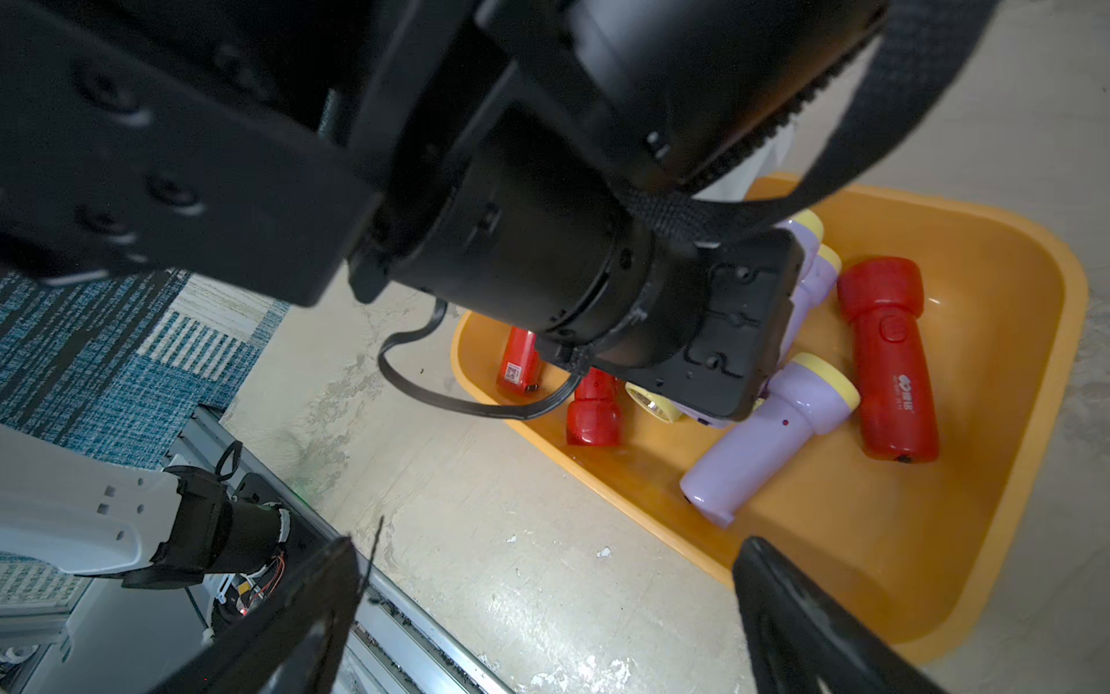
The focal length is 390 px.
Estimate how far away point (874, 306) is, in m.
0.26
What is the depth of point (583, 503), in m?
0.32
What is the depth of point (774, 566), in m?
0.08
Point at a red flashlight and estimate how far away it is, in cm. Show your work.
Location: (880, 290)
Edge pixels: (877, 258), (899, 461)
Apparent size = √((899 − 877)² + (461 − 258)²) = 204 px
Real size ≈ 12.5 cm
Depth = focal length × real size ÷ apparent size = 390 × 12.5 ÷ 204 = 23.9 cm
